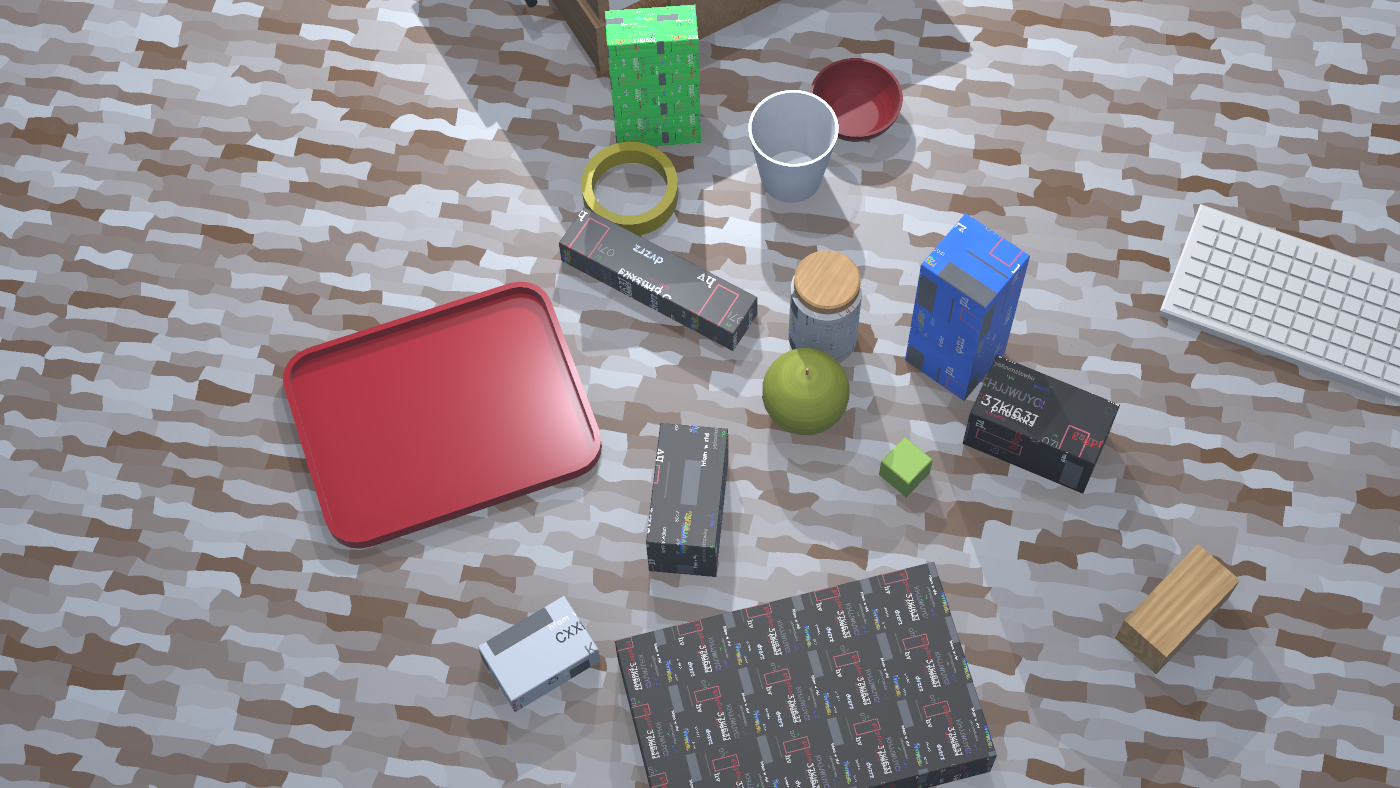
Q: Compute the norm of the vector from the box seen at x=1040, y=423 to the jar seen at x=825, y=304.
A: It's about 0.23 m.
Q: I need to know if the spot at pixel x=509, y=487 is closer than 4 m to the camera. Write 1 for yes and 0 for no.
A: 1
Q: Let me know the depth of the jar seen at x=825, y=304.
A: The depth is 1.93 m.
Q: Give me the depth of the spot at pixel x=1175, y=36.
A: Around 2.19 m.
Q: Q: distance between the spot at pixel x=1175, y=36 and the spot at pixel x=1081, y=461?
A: They're about 0.54 m apart.
